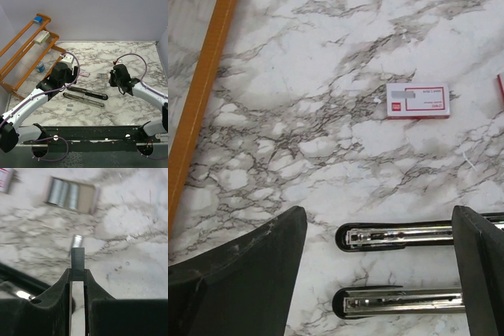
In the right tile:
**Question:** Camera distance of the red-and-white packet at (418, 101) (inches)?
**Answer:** 13.5 inches

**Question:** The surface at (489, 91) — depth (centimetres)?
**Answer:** 34.3 centimetres

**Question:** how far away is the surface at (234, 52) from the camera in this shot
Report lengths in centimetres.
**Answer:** 39.9 centimetres

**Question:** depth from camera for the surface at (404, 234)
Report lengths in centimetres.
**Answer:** 29.9 centimetres

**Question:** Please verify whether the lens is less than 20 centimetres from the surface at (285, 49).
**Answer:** nope

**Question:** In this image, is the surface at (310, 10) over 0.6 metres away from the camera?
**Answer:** nope

